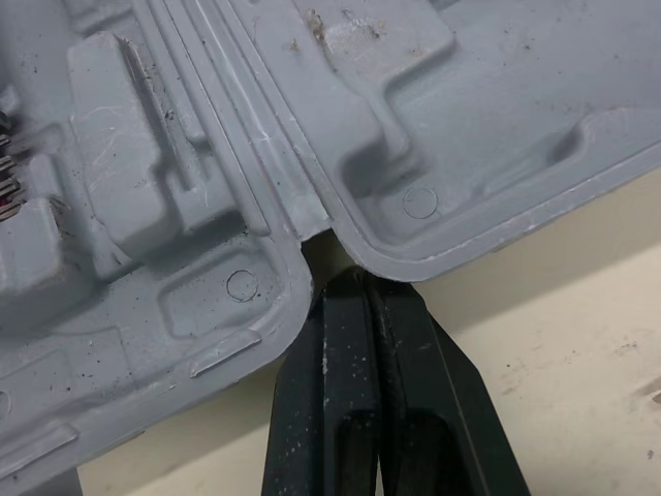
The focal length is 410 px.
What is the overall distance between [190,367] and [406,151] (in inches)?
2.55

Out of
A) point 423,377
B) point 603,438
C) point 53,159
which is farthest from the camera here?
point 53,159

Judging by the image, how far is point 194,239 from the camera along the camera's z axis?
3.84 inches

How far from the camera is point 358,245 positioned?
0.079 meters

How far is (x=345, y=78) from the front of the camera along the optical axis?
9.8 centimetres

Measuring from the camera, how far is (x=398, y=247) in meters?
0.079

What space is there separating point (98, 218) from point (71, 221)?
1.3 centimetres

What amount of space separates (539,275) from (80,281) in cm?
11.0

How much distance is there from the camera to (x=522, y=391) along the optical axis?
90mm

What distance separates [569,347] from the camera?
9.1 centimetres

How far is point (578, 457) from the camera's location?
0.085 m

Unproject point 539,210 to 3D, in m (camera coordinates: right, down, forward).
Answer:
(0.040, -0.008, 0.076)

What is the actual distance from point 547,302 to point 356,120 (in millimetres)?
61

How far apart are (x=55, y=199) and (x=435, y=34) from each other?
0.339 ft

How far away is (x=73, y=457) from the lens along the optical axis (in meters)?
0.077

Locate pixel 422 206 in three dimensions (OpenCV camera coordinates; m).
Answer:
(0.021, -0.011, 0.093)

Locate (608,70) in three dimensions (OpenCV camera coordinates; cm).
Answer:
(6.5, -4.2, 9.3)

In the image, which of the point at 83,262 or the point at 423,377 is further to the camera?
the point at 83,262

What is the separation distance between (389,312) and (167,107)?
7.8cm

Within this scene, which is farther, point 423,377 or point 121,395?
point 121,395

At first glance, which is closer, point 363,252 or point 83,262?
point 363,252

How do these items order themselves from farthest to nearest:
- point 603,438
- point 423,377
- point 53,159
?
1. point 53,159
2. point 603,438
3. point 423,377

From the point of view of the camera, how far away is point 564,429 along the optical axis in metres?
0.087
